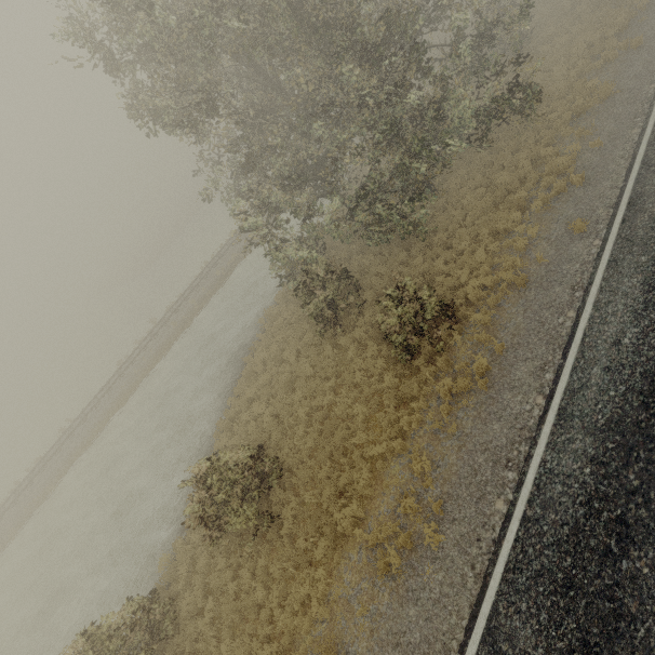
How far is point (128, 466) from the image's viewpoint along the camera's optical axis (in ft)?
70.7

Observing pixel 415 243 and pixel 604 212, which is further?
pixel 415 243

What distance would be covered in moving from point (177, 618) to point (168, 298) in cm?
3367

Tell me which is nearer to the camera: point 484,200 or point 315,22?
point 315,22

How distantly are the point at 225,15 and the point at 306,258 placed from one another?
329 inches

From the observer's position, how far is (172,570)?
1335 cm

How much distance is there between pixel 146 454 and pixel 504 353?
2058 cm

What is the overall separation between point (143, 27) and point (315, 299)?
10092mm

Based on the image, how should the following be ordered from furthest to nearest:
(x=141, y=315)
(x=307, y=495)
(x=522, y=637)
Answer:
(x=141, y=315) → (x=307, y=495) → (x=522, y=637)

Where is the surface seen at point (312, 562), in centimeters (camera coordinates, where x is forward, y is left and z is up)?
(1046, 44, -716)

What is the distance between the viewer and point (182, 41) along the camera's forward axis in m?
11.3

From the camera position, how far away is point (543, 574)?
22.8 feet

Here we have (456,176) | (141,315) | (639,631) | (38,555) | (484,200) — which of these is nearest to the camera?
(639,631)

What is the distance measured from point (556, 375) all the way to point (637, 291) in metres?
3.16

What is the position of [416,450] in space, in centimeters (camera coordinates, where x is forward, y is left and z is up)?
(1048, -273, -375)

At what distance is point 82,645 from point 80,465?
773 inches

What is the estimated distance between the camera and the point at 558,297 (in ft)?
35.3

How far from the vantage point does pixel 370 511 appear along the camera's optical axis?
10.2 m

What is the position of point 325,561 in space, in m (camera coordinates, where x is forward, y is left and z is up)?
(10.16, 0.04, -6.92)

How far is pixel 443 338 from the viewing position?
40.2 feet

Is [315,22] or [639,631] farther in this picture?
[315,22]

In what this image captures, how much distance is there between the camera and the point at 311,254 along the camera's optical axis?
49.6ft

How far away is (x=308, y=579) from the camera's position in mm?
9948
